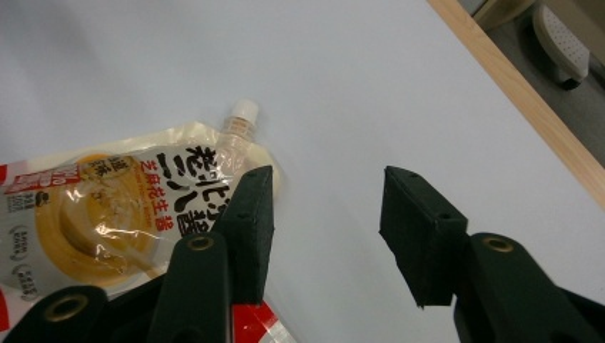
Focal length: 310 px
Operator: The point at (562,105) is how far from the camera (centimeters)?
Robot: roughly 138.9 cm
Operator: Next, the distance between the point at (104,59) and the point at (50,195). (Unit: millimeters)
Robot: roughly 108 mm
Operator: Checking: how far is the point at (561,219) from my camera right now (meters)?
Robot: roughly 0.274 m
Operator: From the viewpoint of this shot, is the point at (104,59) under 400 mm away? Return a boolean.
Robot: true
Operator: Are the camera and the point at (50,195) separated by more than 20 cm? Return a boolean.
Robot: false
